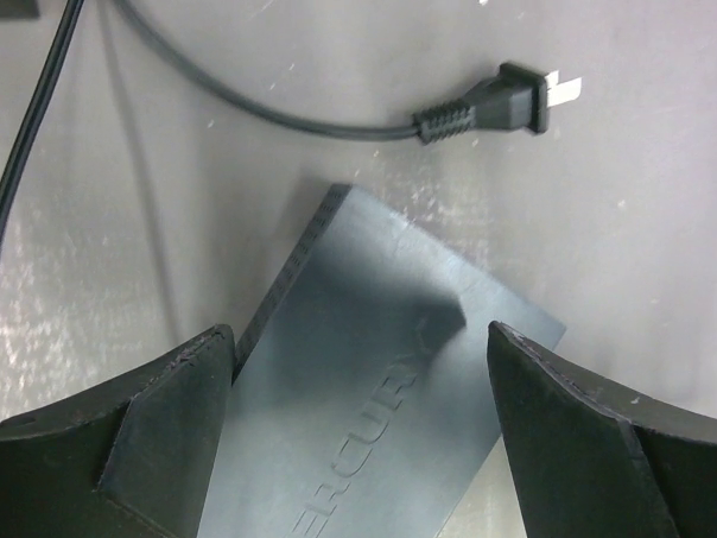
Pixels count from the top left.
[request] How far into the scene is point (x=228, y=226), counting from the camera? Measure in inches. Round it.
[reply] About 6 in
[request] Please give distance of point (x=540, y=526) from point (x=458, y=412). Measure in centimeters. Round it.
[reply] About 6 cm
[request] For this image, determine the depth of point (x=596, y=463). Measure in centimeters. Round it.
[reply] About 8 cm
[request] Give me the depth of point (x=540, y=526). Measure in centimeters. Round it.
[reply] About 10 cm
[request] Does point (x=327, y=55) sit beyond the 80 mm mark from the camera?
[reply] Yes
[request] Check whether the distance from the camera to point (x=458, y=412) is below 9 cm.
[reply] No
